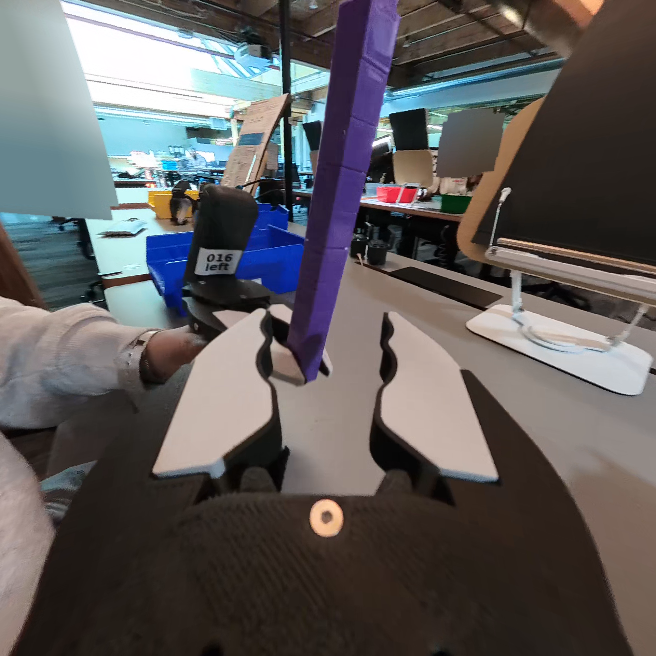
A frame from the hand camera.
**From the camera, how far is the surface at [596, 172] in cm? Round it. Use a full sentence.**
The range from the camera to the surface at [596, 172] is 34 cm.

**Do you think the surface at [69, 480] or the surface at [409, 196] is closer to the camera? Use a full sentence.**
Of the surface at [69, 480] and the surface at [409, 196], the one in front from the camera's view is the surface at [69, 480].

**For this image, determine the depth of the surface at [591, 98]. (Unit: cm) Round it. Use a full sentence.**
Measured from the camera, the surface at [591, 98] is 35 cm away.

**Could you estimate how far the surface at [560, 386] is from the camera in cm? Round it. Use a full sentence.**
From the viewpoint of this photo, the surface at [560, 386] is 36 cm away.

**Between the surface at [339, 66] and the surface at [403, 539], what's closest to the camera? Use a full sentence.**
Looking at the surface at [339, 66] and the surface at [403, 539], what sits nearer the lens is the surface at [403, 539].

